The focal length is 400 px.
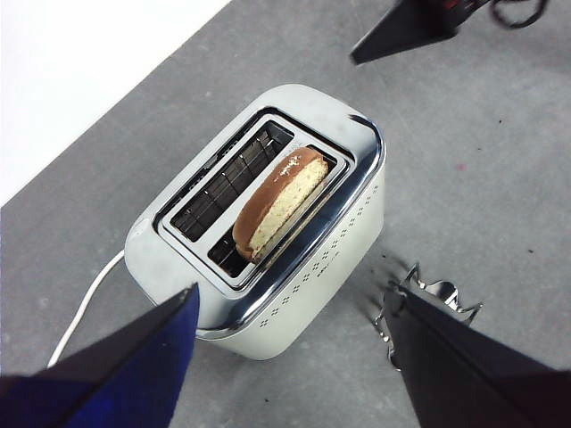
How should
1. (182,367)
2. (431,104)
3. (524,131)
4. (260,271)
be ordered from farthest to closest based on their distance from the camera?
(431,104) > (524,131) > (260,271) > (182,367)

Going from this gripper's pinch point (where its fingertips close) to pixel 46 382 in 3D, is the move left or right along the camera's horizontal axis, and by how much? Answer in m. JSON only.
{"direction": "left", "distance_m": 0.038}

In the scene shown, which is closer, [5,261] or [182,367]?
[182,367]

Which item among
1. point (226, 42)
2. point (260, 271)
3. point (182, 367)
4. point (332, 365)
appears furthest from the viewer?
point (226, 42)

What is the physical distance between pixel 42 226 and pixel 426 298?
0.572 metres

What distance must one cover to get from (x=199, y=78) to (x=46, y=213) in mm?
331

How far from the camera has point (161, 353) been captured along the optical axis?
0.100 metres

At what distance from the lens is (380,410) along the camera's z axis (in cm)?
43.3

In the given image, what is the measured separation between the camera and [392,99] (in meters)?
0.603

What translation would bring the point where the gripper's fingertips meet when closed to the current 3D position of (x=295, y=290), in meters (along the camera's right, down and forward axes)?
(0.003, 0.041, 0.227)

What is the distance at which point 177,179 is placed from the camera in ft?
1.293

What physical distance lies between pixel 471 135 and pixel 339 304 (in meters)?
0.292

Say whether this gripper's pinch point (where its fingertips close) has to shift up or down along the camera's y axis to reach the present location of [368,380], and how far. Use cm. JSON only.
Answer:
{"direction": "down", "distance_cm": 15.6}

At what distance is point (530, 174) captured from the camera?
51.0 cm

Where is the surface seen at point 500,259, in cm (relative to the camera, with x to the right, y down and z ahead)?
(24.2, 5.2, 47.4)

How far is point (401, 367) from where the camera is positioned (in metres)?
0.118

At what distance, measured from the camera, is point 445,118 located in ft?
1.871

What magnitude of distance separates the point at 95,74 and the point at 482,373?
0.723 metres

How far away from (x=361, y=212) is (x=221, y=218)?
0.432 feet

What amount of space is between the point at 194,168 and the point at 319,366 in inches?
10.33

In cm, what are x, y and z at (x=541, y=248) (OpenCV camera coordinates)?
(28.7, 3.9, 46.9)

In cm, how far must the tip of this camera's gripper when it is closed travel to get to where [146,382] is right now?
5.3

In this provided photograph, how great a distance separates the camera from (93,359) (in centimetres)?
8.4

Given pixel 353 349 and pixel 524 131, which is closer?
pixel 353 349

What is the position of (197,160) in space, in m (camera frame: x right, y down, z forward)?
(-0.093, -0.053, 0.398)

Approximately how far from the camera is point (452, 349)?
0.088 m

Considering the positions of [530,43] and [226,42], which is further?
[226,42]
